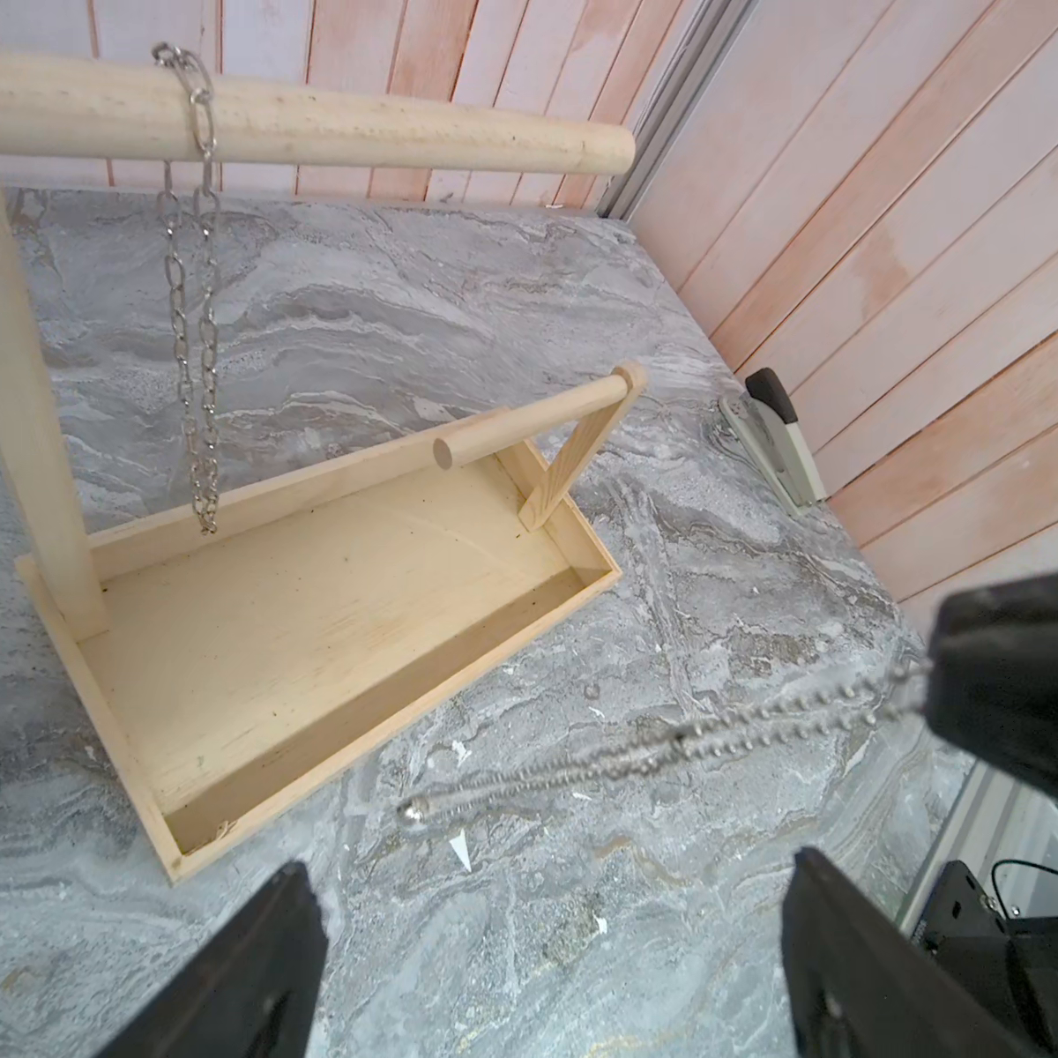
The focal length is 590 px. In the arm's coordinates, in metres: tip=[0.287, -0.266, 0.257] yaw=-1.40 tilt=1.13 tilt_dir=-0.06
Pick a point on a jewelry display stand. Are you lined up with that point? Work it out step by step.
Jewelry display stand: at (257, 648)
Going straight down, the gripper lands at: (319, 947)
Offset right in the image ~ -0.059 m
Offset up in the image ~ 0.126 m
Image right, in the arm's axes = (cos(yaw), sin(yaw)) = (cos(-1.40), sin(-1.40)) = (0.170, -0.985)
Image up, in the arm's axes = (-sin(yaw), cos(yaw)) = (0.985, 0.170)
Move = offset right * image right + offset up * image up = -0.059 * (0.170, -0.985) + 0.126 * (0.985, 0.170) = (0.114, 0.080) m
Goal = tip + move = (0.287, -0.266) + (0.114, 0.080) = (0.401, -0.186) m
Distance to move = sqrt(0.114**2 + 0.080**2) = 0.139 m
Lined up (within 0.02 m)? 0.139 >= 0.02, so no
